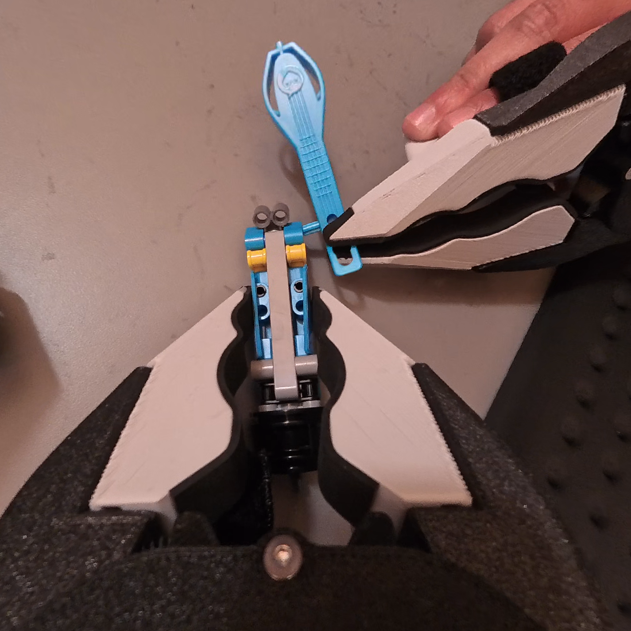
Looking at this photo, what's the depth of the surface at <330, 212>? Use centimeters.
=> 15.0 cm
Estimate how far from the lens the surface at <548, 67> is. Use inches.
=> 5.1 in
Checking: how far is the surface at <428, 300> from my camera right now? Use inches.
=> 7.4 in
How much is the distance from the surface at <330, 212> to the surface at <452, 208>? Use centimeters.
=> 4.6 cm
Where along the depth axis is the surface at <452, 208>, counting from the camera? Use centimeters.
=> 13.9 cm
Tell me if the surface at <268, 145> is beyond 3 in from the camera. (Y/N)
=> Y
